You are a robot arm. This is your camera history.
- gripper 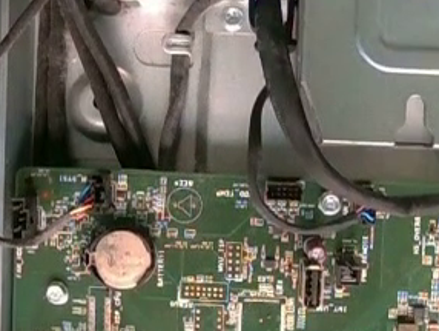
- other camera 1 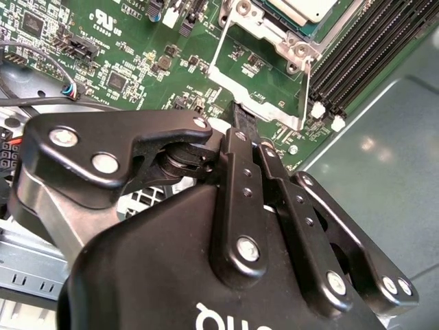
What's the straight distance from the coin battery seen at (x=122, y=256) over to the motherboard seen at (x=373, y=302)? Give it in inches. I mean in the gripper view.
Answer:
3.5 inches.
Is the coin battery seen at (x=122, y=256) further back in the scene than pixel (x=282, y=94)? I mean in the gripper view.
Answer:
Yes.
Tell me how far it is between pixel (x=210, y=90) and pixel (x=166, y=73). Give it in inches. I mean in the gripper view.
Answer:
0.7 inches.
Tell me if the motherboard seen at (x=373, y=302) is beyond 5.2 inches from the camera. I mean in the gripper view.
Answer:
Yes.
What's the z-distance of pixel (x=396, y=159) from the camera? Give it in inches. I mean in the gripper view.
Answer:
8.8 inches.
